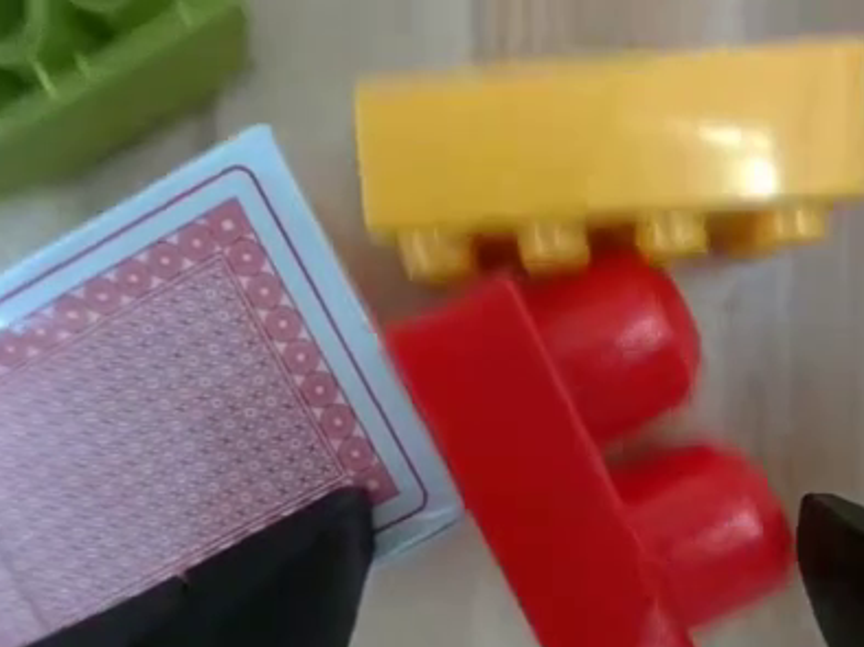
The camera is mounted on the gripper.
For the hand to aim right at the yellow brick at <617, 134>, up or down according to its camera? Tell me briefly.
Move up in the image.
lateral offset of the yellow brick at <617, 134> from the gripper fingers? Tell me briefly.
For the yellow brick at <617, 134>: 1 millimetre right.
So if I just push forward from here, do I pass within 42 millimetres of the green brick at <14, 80>? True or false?
False
how do i move the hand so it points straight at the red-backed card at <104, 439>, left/right and up/down
Tell me briefly.
Move 70 millimetres left and 14 millimetres up to align with the red-backed card at <104, 439>.
Can you tell me the distance from the gripper's fingers to the red brick at <582, 516>? Tell me briefly.
Something like 19 millimetres.
